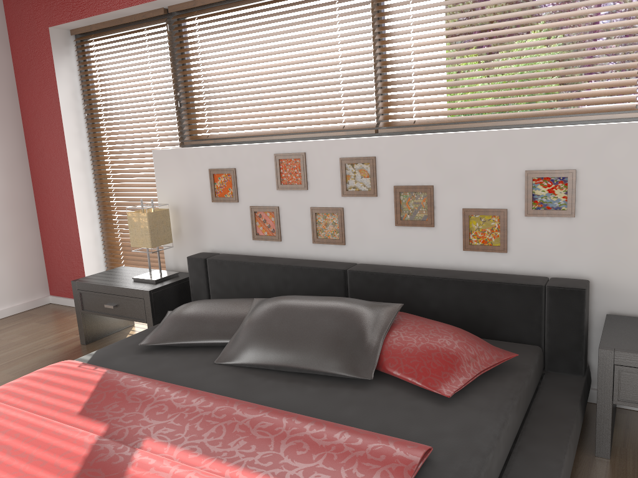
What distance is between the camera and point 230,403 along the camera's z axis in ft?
6.17

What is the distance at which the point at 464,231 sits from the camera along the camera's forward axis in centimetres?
257

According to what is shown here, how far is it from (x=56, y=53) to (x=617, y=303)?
3920 millimetres

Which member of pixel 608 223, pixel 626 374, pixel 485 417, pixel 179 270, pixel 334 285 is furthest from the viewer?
pixel 179 270

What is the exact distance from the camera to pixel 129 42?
3838 millimetres

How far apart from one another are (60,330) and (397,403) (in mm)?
2863

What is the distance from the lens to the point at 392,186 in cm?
272

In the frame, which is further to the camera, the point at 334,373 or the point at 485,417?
the point at 334,373

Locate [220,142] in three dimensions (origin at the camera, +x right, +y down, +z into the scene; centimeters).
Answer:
(-63, -62, 355)

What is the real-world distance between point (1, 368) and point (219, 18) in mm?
2470

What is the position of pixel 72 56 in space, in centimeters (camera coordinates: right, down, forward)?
(-183, -136, 411)

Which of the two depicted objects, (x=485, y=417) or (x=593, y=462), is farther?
(x=593, y=462)

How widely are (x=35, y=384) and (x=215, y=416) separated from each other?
85 centimetres

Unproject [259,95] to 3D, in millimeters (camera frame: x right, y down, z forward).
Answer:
(-369, -890, 3426)

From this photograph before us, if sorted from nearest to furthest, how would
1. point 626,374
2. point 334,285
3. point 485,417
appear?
1. point 485,417
2. point 626,374
3. point 334,285

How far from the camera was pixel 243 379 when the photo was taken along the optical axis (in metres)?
2.16

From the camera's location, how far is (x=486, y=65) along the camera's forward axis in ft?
8.70

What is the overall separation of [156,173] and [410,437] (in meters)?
2.49

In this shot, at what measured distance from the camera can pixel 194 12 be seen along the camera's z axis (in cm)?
349

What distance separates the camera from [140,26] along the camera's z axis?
3.72 m

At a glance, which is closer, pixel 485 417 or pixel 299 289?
pixel 485 417

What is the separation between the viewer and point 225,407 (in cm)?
185

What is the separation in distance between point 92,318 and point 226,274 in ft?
3.54
